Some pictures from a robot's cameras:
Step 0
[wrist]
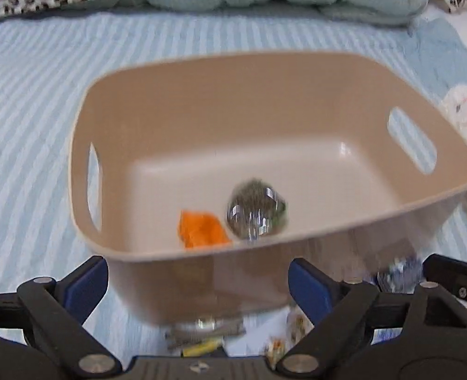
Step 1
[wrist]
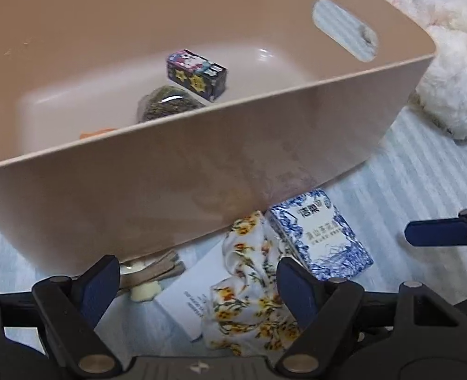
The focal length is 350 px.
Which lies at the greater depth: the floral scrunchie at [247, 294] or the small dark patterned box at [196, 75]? The small dark patterned box is the more distant one.
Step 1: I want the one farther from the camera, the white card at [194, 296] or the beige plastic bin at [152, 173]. Farther: the white card
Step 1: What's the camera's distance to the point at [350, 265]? It's roughly 194 mm from the lens.
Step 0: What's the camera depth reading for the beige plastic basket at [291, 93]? 342 mm.
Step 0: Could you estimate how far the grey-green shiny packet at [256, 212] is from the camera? 292 mm, roughly.
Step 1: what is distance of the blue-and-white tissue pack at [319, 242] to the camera Roughly 198 mm.
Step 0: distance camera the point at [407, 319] Somewhere near 76 mm.
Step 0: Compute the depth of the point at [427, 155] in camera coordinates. Depth: 389 mm.
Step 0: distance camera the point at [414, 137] 415 mm or so.
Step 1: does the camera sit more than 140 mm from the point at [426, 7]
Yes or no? Yes
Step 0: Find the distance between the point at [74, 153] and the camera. 204 mm or so.
